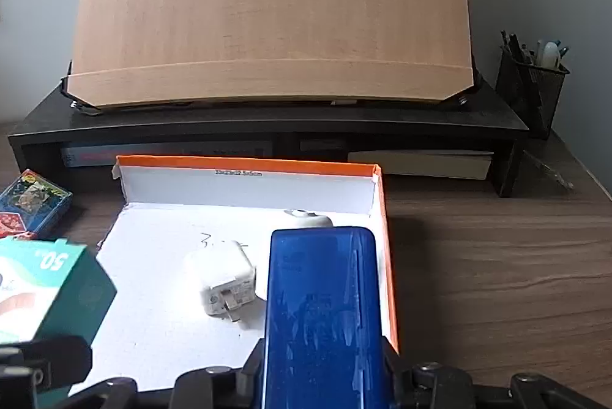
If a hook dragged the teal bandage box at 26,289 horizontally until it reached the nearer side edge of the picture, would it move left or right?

Left.

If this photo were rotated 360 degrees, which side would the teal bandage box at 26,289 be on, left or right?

Left.

